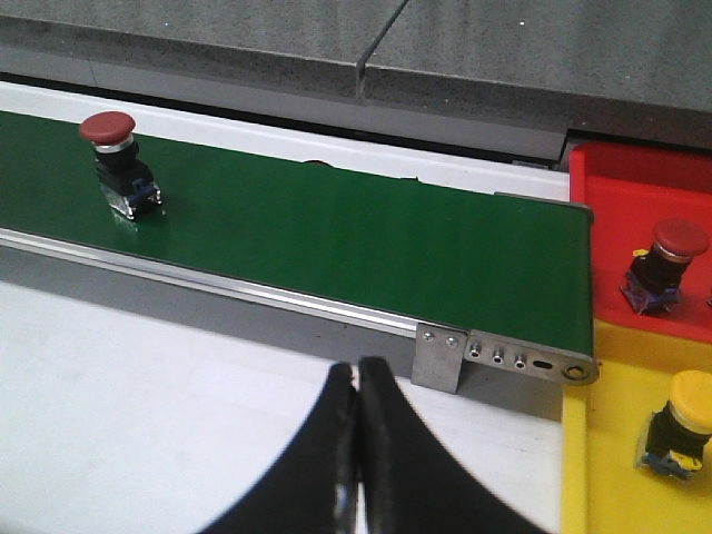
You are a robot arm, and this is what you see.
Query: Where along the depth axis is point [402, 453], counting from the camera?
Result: 7.7 centimeters.
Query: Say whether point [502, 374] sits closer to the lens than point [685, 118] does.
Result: Yes.
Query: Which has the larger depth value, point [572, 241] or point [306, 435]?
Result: Point [572, 241].
